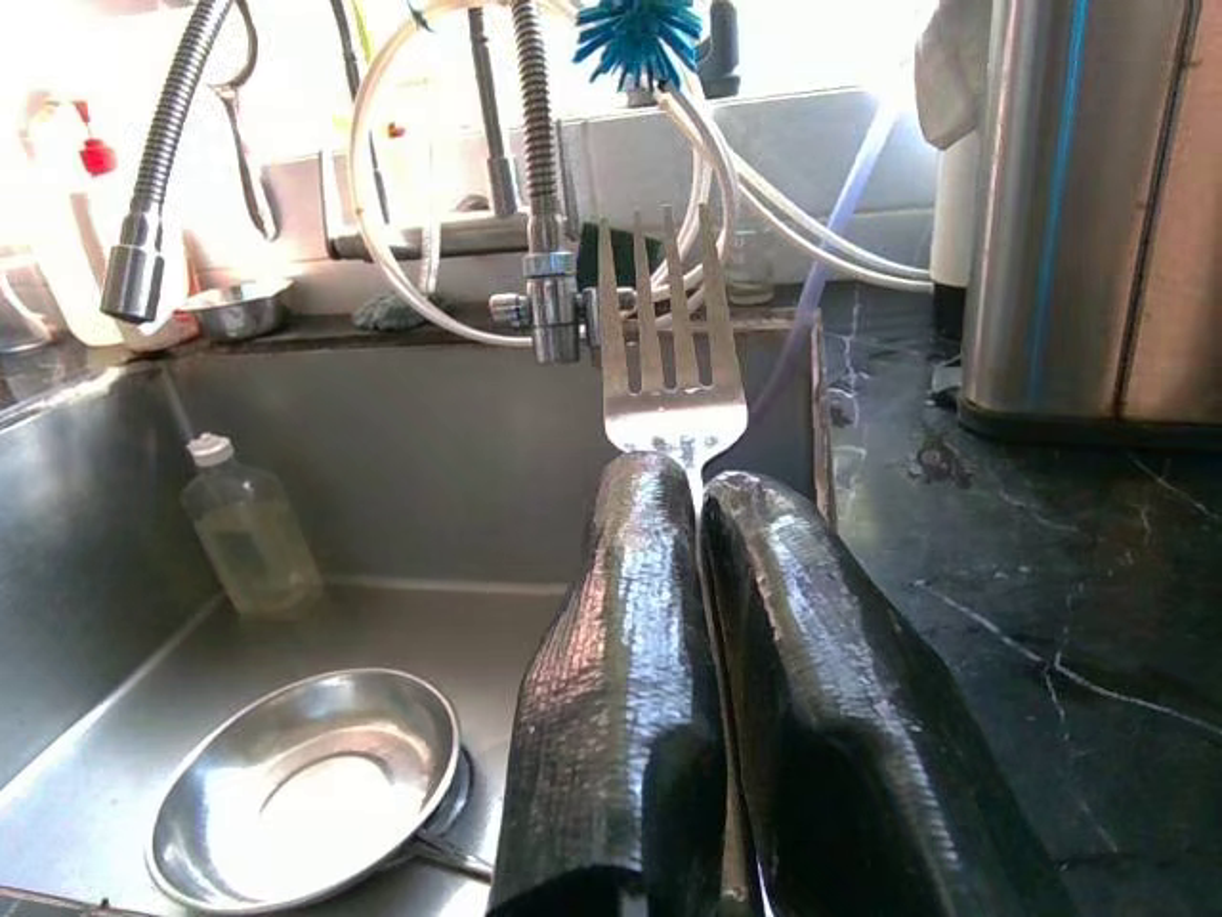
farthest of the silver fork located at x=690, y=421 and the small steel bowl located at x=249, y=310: small steel bowl
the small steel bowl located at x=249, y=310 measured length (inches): 2.8
